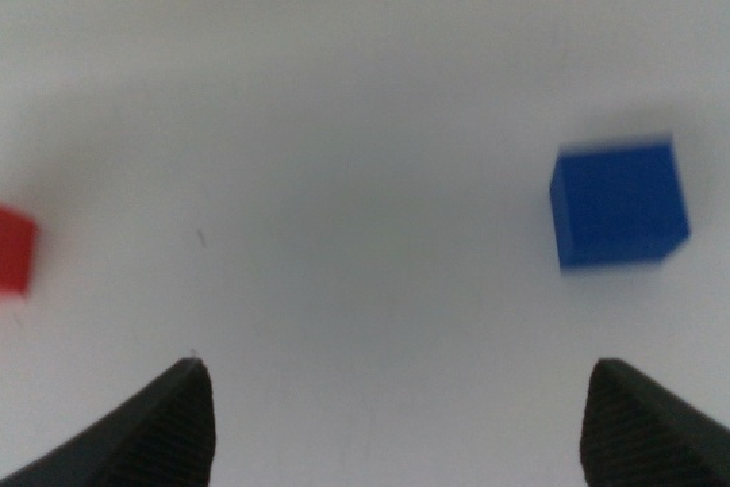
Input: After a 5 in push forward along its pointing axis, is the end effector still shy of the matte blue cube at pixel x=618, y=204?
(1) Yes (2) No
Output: 1
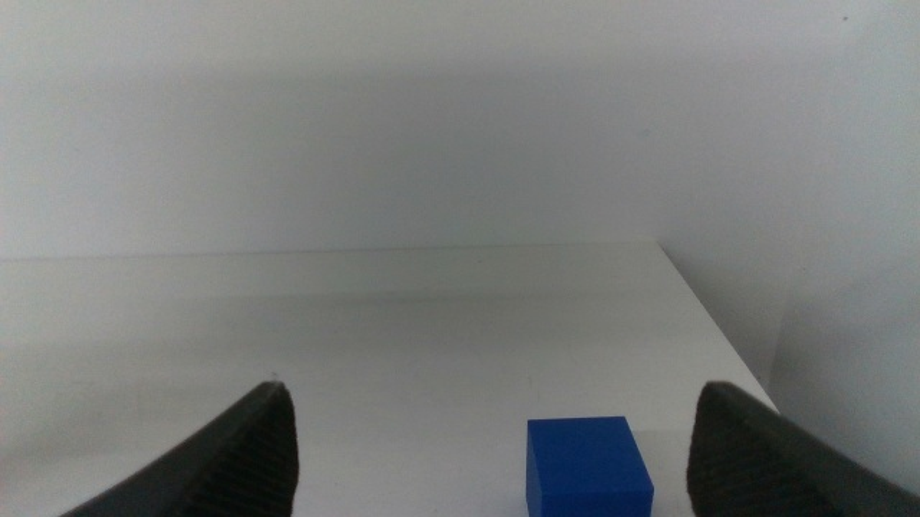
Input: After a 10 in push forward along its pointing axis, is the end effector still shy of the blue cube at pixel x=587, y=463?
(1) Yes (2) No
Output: 2
